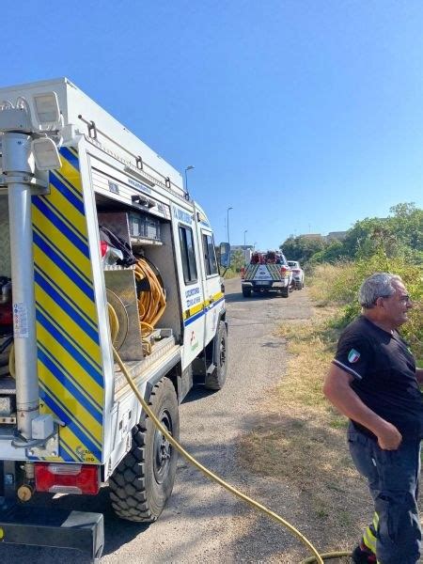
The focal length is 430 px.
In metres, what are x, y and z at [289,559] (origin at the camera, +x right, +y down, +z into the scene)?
(0.51, 1.81, 2.79)

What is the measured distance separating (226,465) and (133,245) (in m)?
2.25

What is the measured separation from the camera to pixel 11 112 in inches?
80.3

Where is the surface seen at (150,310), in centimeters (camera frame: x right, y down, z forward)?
(-53, 25, 371)

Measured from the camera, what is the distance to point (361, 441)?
2439mm

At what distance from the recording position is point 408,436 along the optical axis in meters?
2.30

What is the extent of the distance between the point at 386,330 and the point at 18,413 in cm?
203

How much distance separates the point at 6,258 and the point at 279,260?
17563mm

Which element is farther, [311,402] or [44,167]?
[311,402]

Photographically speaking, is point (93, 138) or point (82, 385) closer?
point (82, 385)

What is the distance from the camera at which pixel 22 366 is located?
211cm

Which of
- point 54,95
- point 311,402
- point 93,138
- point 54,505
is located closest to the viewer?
point 54,95

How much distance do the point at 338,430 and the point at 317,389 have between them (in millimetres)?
1394

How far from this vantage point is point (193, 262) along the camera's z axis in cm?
499

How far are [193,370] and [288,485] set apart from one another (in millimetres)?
2234

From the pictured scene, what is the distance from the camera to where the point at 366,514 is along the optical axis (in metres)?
3.27

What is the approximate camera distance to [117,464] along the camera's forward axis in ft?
8.66

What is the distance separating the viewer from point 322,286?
72.2 ft

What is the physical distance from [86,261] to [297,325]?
33.1 feet

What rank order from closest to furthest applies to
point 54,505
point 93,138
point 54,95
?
point 54,95, point 93,138, point 54,505

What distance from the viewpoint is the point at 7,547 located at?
292 centimetres

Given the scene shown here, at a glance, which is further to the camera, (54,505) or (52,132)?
(54,505)

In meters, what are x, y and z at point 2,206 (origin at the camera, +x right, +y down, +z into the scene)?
(-1.47, -0.53, 3.01)
